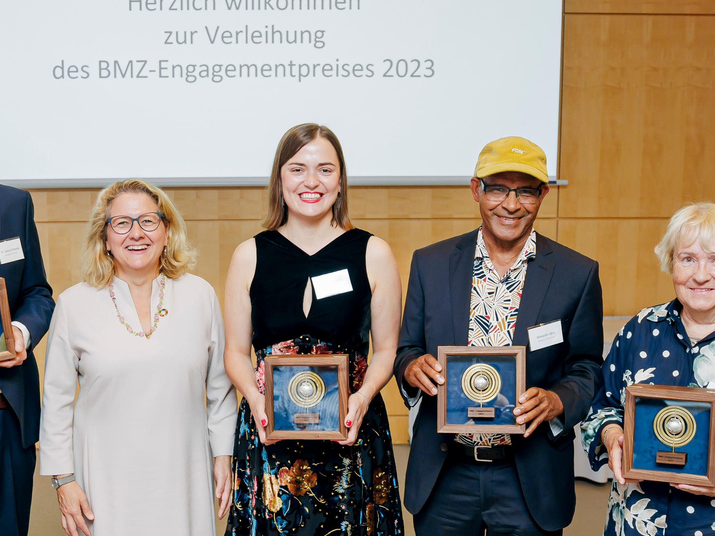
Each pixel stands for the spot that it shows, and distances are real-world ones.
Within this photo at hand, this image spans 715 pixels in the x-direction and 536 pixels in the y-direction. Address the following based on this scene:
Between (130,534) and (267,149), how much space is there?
332 cm

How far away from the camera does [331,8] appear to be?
535 centimetres

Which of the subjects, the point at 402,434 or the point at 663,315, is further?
the point at 402,434

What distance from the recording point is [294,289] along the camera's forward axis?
2387 mm

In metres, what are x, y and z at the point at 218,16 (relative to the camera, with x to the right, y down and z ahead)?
(-0.75, -1.34, 5.29)

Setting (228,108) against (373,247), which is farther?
(228,108)

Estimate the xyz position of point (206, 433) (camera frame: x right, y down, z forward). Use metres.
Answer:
(-0.39, 0.43, 2.45)

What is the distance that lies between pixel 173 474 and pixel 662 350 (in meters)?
1.17

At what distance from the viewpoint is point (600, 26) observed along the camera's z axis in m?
5.71

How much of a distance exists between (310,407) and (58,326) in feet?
2.21

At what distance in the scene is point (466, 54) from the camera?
547 centimetres

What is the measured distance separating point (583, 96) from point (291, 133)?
144 inches

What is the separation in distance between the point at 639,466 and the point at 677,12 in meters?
4.28

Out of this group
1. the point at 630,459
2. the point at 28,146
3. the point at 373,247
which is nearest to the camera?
the point at 630,459

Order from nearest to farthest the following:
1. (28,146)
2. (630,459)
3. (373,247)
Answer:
1. (630,459)
2. (373,247)
3. (28,146)

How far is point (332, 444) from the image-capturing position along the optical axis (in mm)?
2386

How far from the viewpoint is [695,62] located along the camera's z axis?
5.83 meters

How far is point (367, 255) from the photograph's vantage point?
2436 millimetres

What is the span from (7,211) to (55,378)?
502mm

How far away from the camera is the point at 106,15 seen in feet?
17.1

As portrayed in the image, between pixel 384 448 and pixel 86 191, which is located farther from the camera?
pixel 86 191

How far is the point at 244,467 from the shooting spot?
2.42 m

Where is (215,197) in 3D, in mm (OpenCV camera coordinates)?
(-801, -390, 5434)
